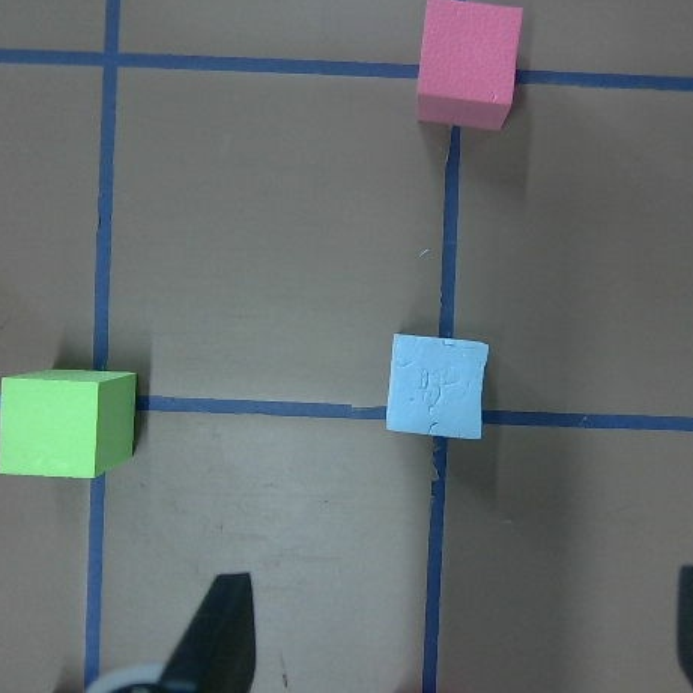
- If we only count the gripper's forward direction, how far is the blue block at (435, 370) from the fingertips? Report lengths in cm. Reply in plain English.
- Along where the gripper points, the separation between its tips and the blue block at (435, 370) is 27.1 cm.
